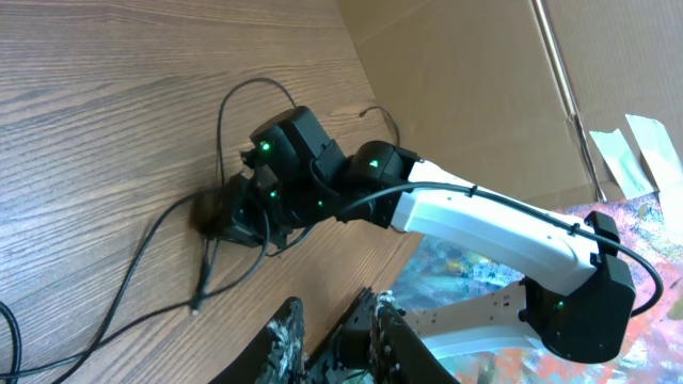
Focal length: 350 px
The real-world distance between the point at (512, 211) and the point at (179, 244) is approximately 15.7 in.
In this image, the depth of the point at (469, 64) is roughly 33.3 in.
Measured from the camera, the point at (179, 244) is 17.7 in away.
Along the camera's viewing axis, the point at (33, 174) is 13.8 in out.
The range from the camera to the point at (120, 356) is 14.5 in.
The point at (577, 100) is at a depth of 30.0 in.
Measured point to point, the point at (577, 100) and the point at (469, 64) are 10.0 in apart.
